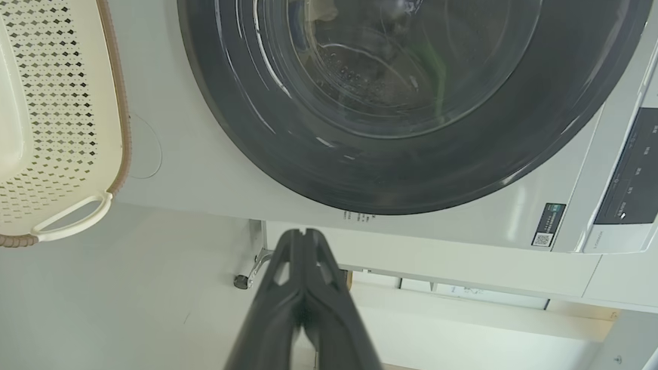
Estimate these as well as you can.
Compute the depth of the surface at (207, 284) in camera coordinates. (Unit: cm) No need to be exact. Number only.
110
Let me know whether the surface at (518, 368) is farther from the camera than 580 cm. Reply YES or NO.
NO
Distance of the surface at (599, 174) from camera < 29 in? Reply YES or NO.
YES
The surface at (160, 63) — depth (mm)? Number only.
480
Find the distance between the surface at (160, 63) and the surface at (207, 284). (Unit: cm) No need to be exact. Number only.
79
